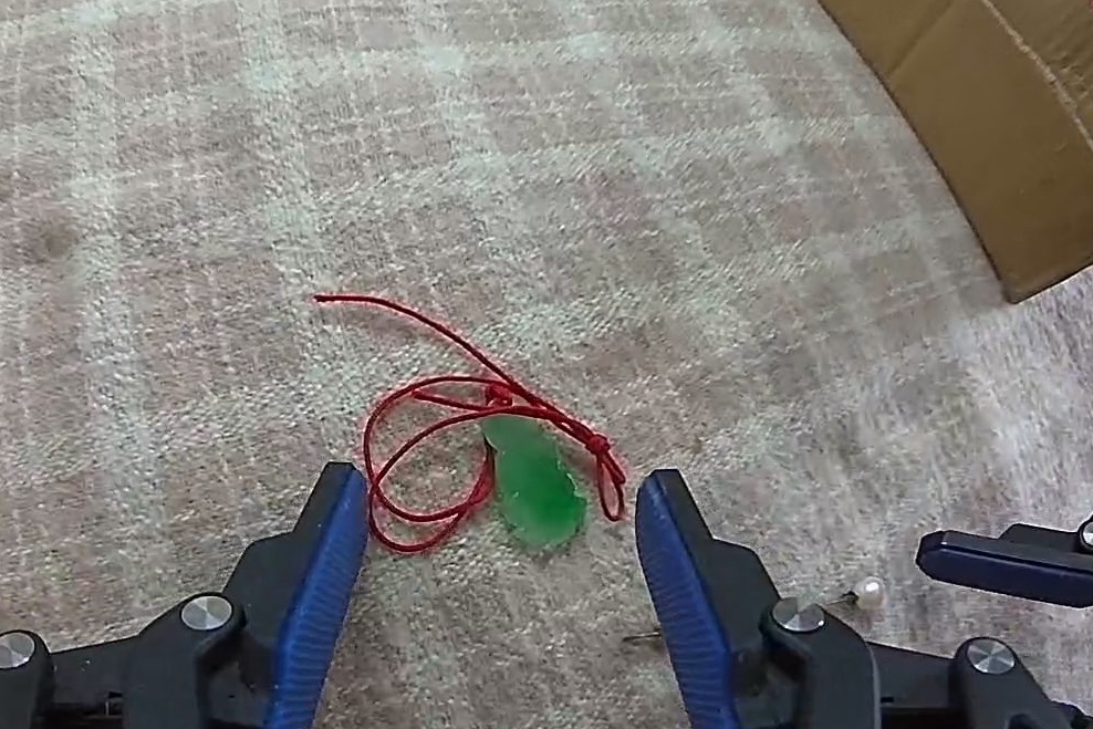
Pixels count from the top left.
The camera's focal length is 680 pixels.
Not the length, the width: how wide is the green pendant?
15mm
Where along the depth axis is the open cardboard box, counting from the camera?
190mm
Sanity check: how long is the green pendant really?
30mm
